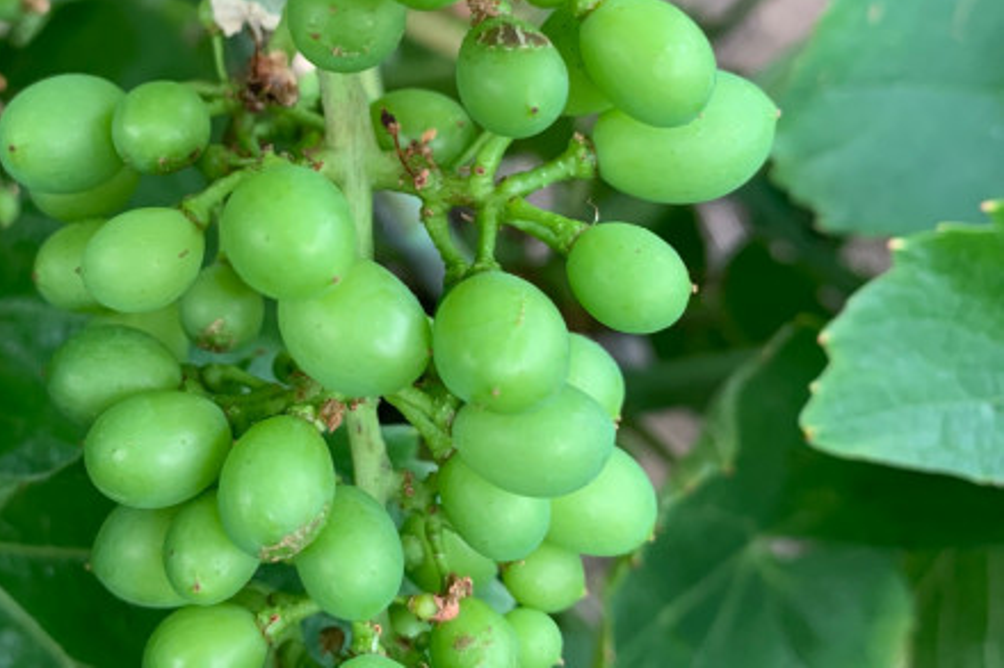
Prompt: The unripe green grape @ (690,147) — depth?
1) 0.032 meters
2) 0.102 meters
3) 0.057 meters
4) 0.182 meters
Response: 4)

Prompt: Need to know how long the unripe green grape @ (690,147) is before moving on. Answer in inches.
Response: 0.6 inches.

